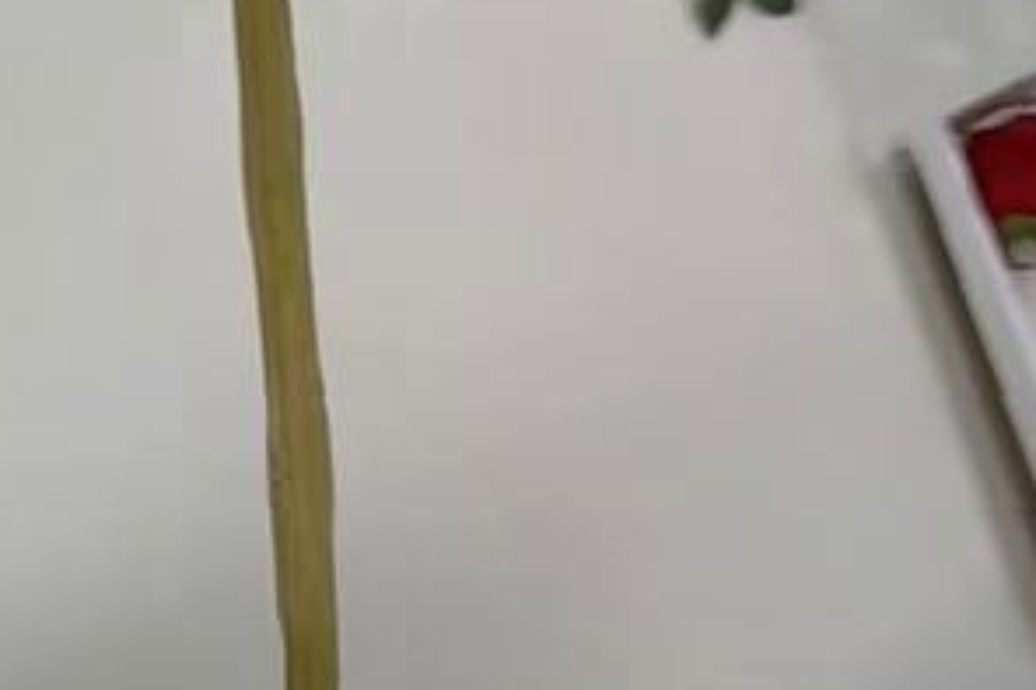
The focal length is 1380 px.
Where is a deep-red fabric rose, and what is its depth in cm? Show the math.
Location: (1030, 162)
Opposite edges: (1020, 116), (1035, 217)
Apparent size = √((1035 - 1020)² + (217 - 116)²) = 102 px
Actual size ≈ 6.2 cm
Distance from the camera = focal length · actual size / apparent size = 1380 · 6.2 / 102 = 83.9 cm
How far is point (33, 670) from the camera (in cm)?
42.9
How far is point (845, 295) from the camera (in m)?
0.761
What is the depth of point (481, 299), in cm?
59.3
